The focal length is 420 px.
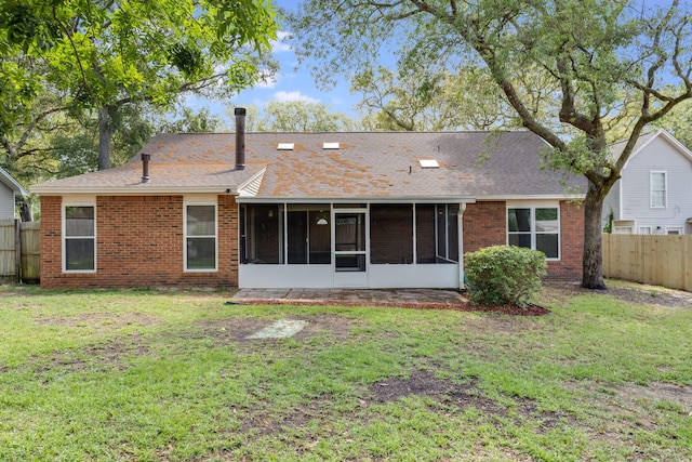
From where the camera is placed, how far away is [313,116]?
3538cm

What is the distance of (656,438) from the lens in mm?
3260

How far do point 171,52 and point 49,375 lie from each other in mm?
3616

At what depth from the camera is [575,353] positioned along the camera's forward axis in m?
5.44

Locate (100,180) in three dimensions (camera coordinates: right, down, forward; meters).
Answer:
(-6.46, -1.33, 10.99)

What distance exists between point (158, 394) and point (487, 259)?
6.46 meters

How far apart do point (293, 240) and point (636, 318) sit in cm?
884

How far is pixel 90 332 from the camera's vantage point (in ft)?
20.1

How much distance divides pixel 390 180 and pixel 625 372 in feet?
29.0

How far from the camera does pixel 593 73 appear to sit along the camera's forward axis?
922 cm

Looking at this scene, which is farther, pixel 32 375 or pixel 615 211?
pixel 615 211

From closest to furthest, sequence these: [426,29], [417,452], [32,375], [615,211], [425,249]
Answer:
[417,452]
[32,375]
[426,29]
[425,249]
[615,211]

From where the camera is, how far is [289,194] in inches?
450

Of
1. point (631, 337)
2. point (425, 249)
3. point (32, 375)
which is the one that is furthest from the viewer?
point (425, 249)

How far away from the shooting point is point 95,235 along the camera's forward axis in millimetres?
10672

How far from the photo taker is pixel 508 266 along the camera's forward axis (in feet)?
26.7

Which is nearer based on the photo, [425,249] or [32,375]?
[32,375]

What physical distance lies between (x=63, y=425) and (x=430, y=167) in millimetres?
12307

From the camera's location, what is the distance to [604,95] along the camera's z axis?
9.23 metres

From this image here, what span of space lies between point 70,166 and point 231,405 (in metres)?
21.9

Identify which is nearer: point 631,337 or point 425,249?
point 631,337

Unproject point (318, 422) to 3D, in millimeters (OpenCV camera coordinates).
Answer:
(-226, 1567, 3428)

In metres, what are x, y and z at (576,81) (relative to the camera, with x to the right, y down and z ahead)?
(5.68, -3.67, 10.30)
